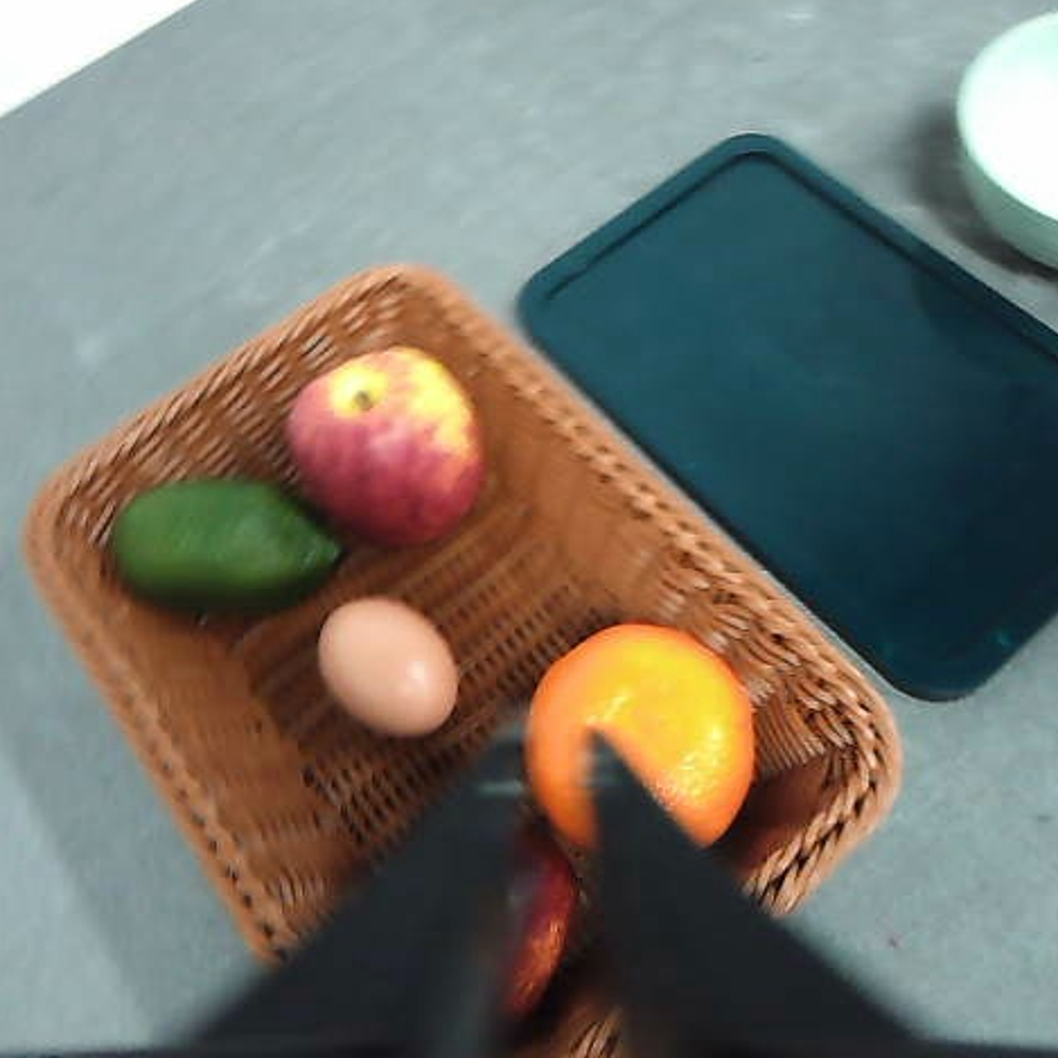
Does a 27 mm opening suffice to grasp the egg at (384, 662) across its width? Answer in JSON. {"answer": false}
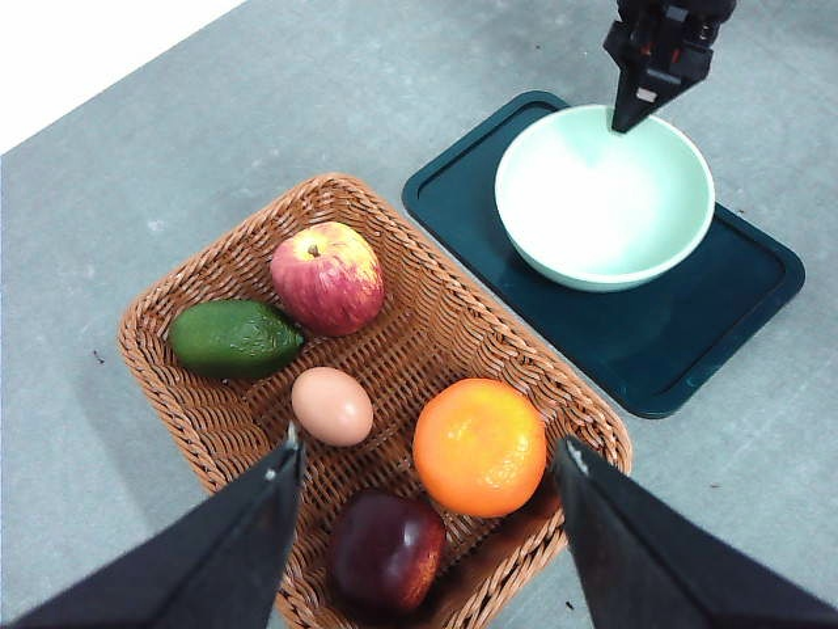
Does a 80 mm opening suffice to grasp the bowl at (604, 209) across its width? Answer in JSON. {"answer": false}
